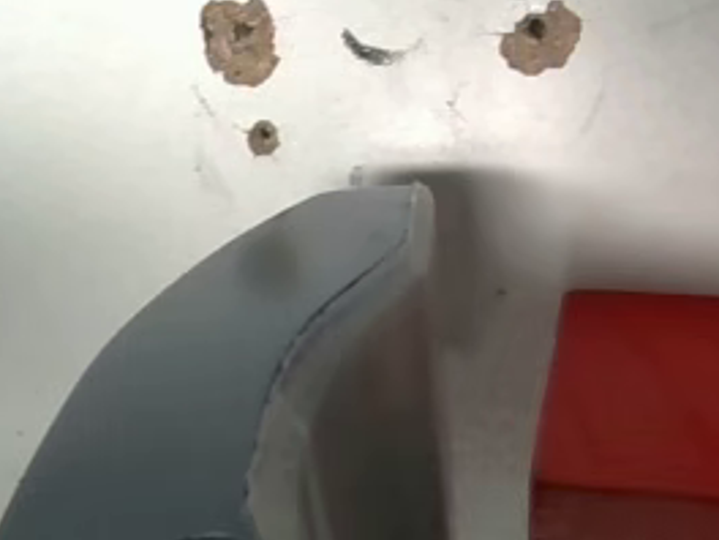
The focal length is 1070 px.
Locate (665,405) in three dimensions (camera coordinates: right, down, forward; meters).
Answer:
(0.037, 0.016, 0.126)

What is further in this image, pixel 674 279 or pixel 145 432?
pixel 674 279

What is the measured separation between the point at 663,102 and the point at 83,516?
0.087 metres

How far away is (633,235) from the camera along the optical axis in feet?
0.469

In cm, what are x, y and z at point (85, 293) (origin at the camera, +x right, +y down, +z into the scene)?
(-4.4, 0.4, 17.5)

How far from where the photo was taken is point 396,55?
0.137 meters

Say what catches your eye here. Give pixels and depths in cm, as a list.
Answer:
- red cube (714, 454): 11.9 cm

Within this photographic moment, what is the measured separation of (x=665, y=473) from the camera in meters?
0.117

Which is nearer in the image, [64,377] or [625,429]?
[625,429]

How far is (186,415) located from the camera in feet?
0.285

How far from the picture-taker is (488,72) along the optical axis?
0.444 feet

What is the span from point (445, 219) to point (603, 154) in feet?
0.079

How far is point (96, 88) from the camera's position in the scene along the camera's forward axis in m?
0.152

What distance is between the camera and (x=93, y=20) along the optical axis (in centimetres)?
14.6

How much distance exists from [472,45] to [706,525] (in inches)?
2.53

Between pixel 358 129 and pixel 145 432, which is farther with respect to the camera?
pixel 358 129

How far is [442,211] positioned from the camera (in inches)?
5.84
